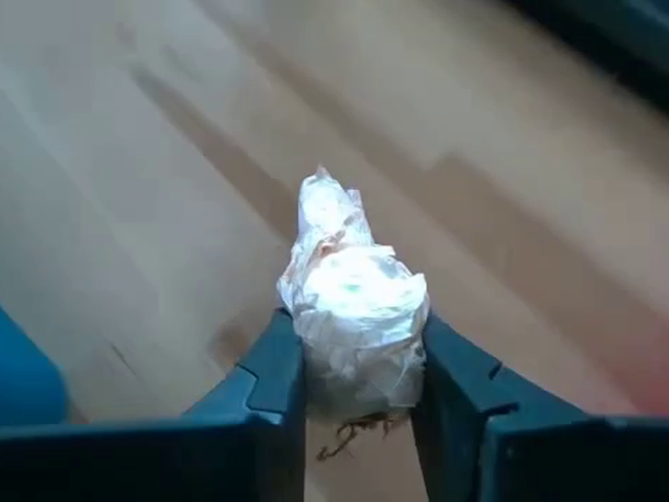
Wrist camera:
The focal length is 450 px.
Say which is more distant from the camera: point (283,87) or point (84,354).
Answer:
Point (283,87).
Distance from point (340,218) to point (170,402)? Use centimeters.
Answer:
Roughly 8.0 centimeters.
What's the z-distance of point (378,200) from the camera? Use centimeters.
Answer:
Roughly 16.4 centimeters.
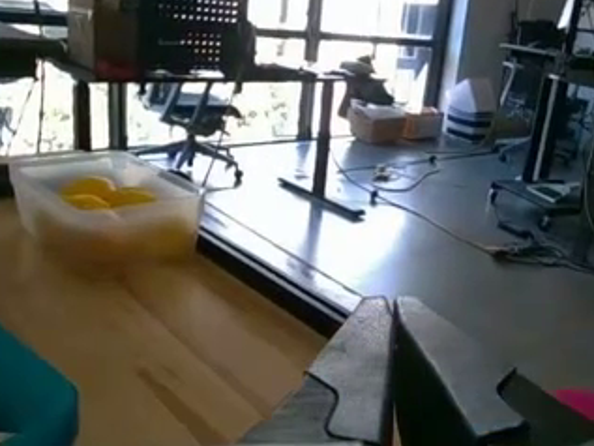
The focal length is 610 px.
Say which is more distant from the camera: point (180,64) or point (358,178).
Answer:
Point (358,178).
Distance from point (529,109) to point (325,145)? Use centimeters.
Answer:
Roughly 226.9 centimeters.
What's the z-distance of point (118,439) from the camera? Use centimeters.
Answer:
Roughly 35.1 centimeters.
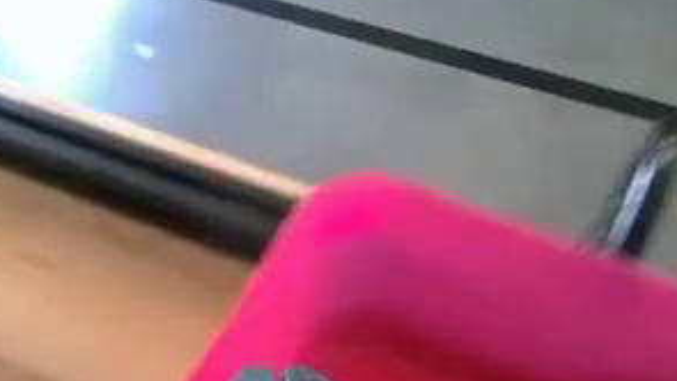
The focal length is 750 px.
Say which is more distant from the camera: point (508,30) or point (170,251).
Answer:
Point (508,30).
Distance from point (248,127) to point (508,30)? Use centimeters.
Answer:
Roughly 69.8 centimeters.
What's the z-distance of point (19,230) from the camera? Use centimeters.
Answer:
Roughly 25.7 centimeters.
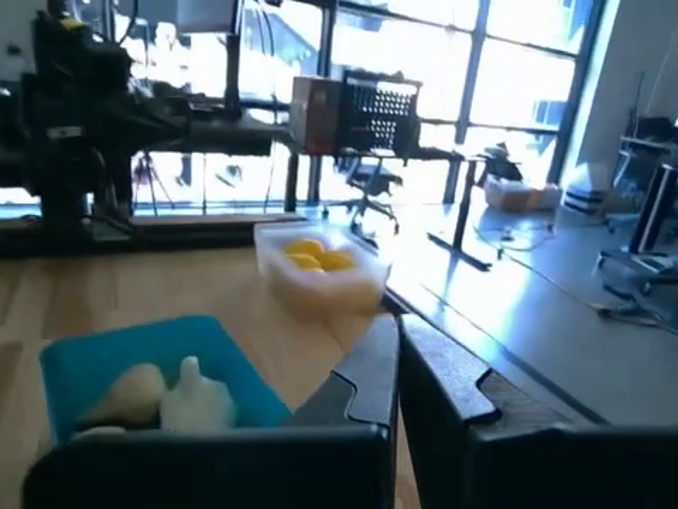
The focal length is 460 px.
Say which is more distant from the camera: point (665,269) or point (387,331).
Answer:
Point (665,269).
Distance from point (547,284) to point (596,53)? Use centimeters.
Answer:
Roughly 277.5 centimeters.
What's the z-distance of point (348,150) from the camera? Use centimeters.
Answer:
Roughly 247.1 centimeters.
